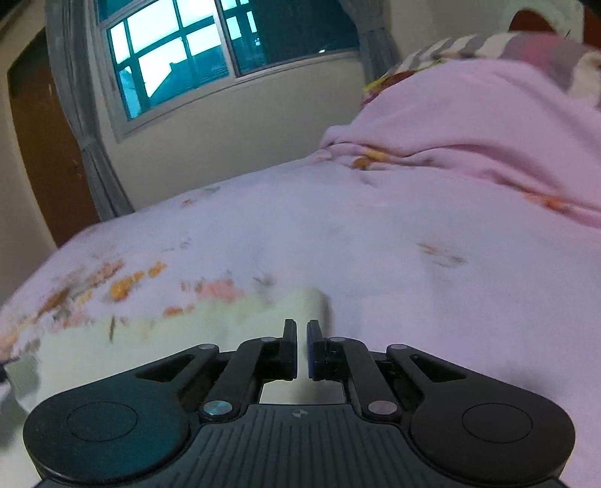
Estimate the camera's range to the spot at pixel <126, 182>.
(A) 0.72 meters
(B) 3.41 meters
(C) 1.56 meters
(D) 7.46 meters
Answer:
(C) 1.56 meters
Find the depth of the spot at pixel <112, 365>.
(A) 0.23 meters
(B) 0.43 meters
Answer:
(A) 0.23 meters
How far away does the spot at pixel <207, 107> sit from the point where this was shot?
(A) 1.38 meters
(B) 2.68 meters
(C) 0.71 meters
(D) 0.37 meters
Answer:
(A) 1.38 meters
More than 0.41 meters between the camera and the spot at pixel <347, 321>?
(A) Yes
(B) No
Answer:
(B) No
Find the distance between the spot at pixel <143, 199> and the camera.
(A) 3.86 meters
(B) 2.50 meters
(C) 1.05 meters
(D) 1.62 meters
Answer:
(D) 1.62 meters
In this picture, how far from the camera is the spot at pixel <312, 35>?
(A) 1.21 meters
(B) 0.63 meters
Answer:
(A) 1.21 meters
